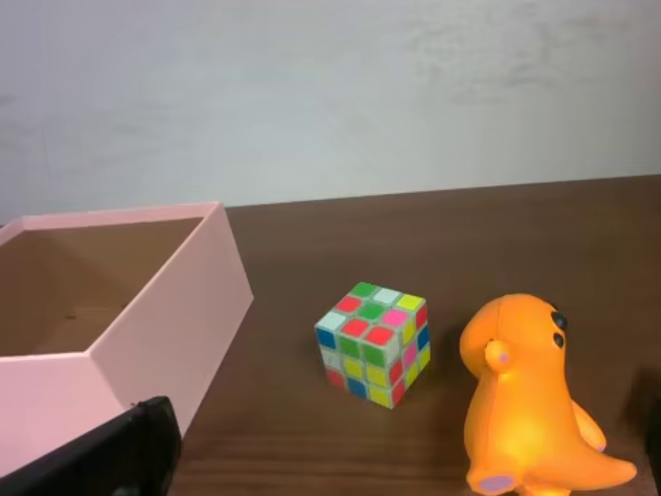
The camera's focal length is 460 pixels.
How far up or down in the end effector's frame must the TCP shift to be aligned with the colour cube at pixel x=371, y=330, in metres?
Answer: down: 0.10 m
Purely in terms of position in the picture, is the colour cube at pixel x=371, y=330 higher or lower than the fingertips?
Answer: higher
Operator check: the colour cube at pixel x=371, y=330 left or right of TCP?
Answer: left
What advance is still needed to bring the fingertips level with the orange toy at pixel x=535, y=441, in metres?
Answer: 0.09 m
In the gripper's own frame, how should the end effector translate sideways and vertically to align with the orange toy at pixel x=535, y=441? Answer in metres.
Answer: right: 0.06 m, down: 0.10 m
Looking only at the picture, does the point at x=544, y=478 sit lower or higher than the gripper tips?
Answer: lower
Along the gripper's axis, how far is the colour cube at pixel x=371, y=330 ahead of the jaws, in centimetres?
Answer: 18 cm
